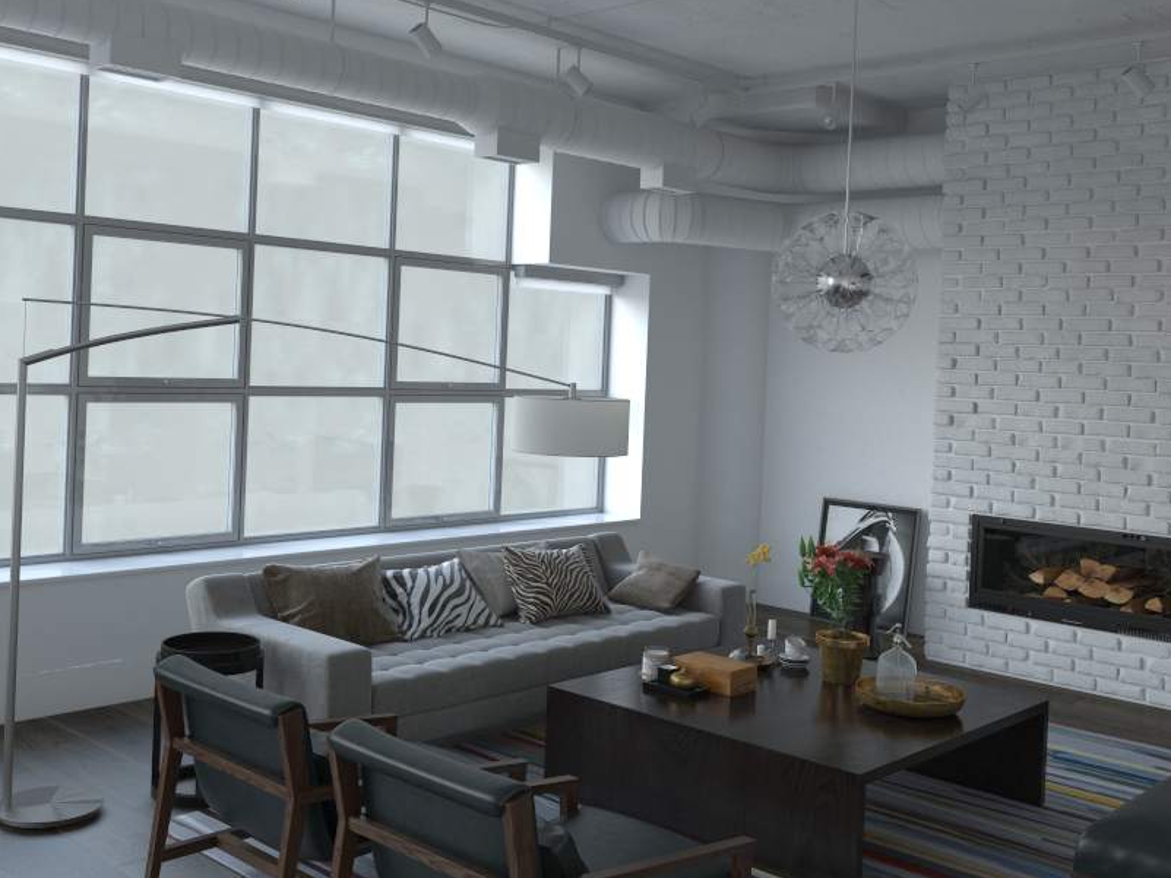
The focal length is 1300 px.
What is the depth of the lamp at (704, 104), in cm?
704.8
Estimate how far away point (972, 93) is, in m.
6.359
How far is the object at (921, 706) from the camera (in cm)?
466.2
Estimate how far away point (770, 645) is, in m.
5.272
